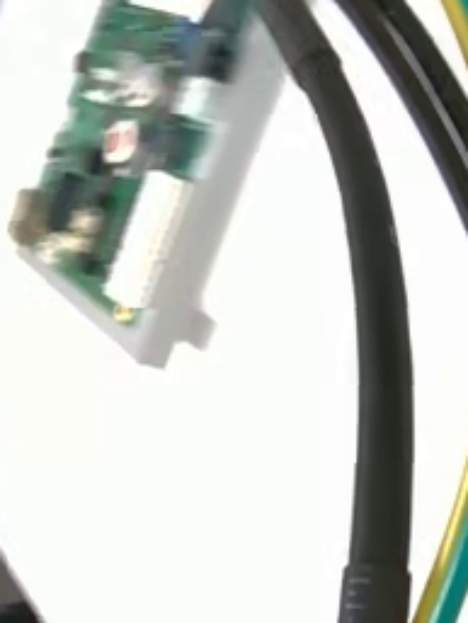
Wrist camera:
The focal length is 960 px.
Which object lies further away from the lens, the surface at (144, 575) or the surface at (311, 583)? the surface at (144, 575)
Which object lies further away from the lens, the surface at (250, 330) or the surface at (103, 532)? the surface at (103, 532)
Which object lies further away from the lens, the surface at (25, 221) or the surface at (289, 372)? the surface at (25, 221)
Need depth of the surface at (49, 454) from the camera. roughly 28.7 inches
